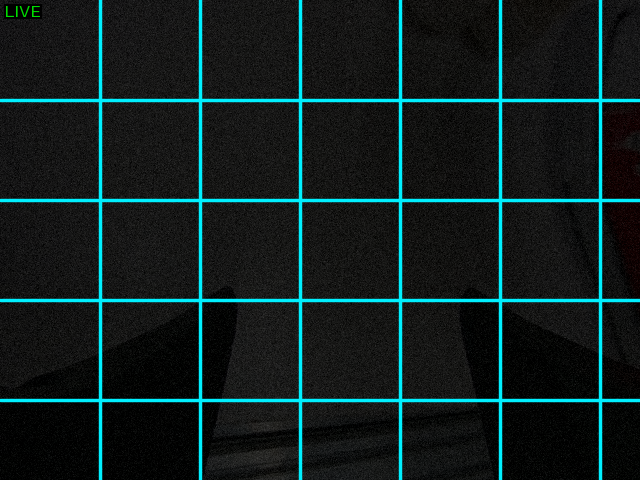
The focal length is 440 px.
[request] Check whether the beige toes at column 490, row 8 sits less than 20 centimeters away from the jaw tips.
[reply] No
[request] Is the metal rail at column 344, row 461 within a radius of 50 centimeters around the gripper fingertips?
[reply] Yes
